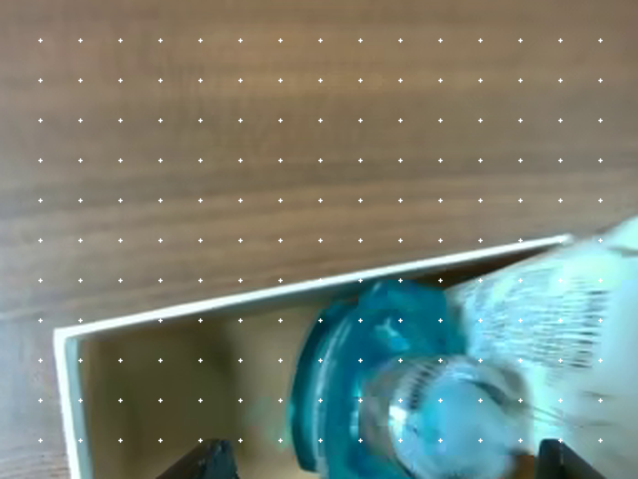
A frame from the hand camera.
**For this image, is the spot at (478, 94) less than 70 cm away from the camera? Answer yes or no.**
yes

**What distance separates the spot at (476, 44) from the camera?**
35.0 cm

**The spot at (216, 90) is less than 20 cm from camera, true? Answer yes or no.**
no

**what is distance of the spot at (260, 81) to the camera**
32.9 cm

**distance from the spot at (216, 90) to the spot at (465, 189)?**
14.5 cm

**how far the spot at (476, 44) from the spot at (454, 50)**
1.5 cm

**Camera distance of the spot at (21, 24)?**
32.0 cm

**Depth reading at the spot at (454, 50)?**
34.7 cm

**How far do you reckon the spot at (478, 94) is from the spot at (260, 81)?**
12.5 cm

